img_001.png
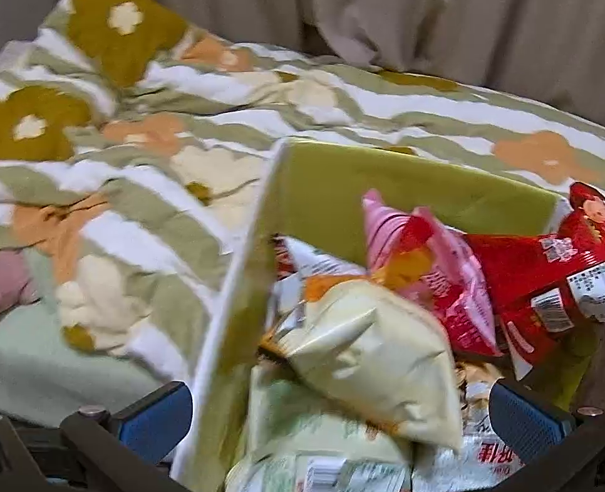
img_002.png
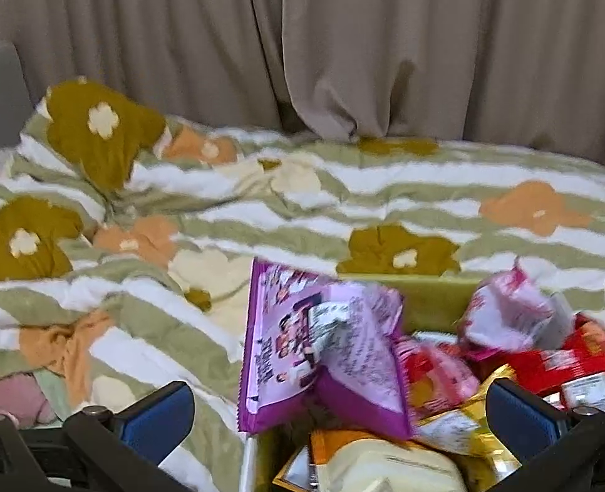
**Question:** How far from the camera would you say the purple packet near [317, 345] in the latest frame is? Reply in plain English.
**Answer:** 261 mm, roughly.

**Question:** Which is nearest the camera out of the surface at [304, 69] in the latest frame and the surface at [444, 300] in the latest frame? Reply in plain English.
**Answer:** Going with the surface at [444, 300] in the latest frame.

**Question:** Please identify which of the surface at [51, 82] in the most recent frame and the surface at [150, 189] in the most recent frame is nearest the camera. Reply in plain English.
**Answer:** Going with the surface at [150, 189] in the most recent frame.

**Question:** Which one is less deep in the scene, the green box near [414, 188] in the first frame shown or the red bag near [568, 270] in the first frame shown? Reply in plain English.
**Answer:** The red bag is in front.

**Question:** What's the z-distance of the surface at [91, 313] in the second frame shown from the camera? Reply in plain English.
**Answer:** Around 721 mm.

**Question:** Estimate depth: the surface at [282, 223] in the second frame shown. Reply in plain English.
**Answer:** I'd say 983 mm.

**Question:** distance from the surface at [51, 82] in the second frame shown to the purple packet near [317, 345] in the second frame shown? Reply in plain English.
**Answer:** Approximately 1469 mm.

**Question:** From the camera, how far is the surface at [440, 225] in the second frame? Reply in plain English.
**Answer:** It's 978 mm away.

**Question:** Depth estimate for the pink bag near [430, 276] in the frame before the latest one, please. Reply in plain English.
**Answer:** That's 273 mm.

